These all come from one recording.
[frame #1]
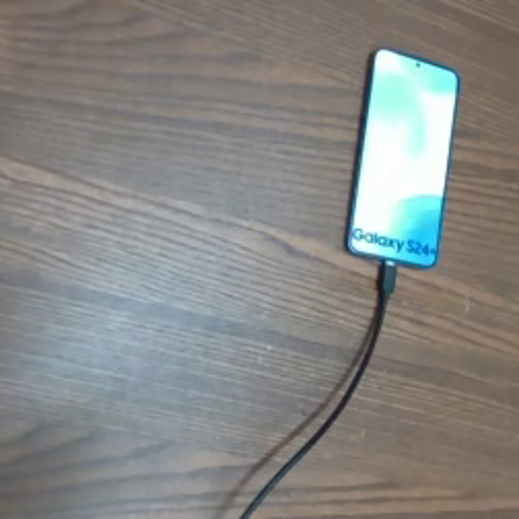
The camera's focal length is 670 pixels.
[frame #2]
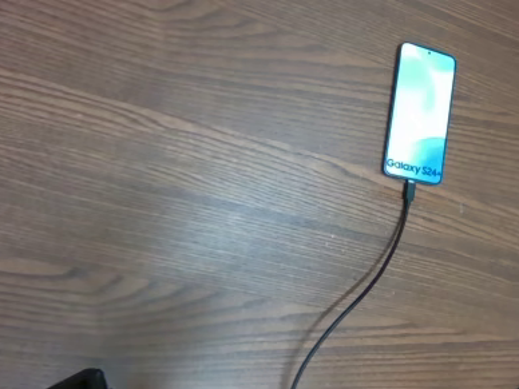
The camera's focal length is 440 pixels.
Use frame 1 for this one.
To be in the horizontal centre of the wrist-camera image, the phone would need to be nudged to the left.
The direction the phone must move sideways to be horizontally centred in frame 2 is left.
